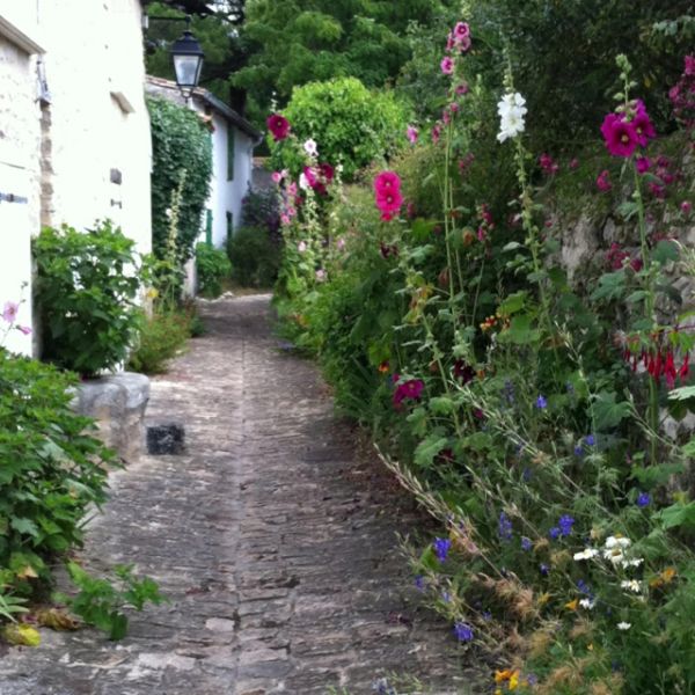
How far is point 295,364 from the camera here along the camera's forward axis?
43.4 ft

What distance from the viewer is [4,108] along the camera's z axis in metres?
6.75

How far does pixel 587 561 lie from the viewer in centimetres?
404

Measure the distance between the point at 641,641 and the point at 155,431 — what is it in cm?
563

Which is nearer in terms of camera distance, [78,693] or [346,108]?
[78,693]

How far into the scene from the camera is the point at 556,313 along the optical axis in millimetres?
5262

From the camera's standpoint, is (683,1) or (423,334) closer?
(683,1)

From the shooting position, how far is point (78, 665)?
4320 millimetres

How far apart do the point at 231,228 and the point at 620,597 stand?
26.2 meters

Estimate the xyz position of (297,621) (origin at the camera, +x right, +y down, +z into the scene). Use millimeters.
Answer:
(-208, 1131, 4941)

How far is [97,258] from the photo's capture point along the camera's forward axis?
7.90 m

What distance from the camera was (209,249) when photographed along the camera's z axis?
23078mm

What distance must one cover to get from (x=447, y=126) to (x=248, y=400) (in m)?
5.35

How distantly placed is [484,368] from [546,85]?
1543 millimetres

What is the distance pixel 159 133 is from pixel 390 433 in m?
10.3

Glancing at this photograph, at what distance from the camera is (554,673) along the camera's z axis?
3217mm

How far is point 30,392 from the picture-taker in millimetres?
5207

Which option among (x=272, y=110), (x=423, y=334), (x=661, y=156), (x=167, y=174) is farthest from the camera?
(x=167, y=174)

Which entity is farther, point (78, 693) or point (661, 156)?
point (661, 156)

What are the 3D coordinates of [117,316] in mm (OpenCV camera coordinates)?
(-1515, -202, 7887)

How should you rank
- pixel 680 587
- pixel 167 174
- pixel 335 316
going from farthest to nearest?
pixel 167 174 > pixel 335 316 > pixel 680 587

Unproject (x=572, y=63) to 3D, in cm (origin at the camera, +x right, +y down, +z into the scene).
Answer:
(113, -142, 598)

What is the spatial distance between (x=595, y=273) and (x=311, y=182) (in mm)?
4315
